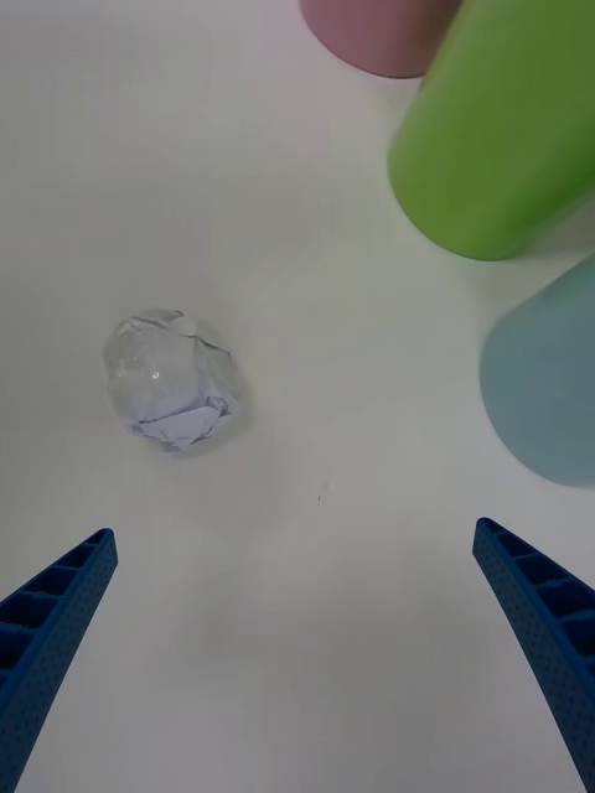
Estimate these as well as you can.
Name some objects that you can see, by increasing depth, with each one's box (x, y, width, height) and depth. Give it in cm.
- crumpled paper ball: [104, 309, 136, 142]; 24.8 cm
- green cup: [389, 0, 206, 260]; 29.7 cm
- light blue cup: [480, 255, 115, 232]; 30.8 cm
- pink cup: [300, 0, 161, 77]; 38.9 cm

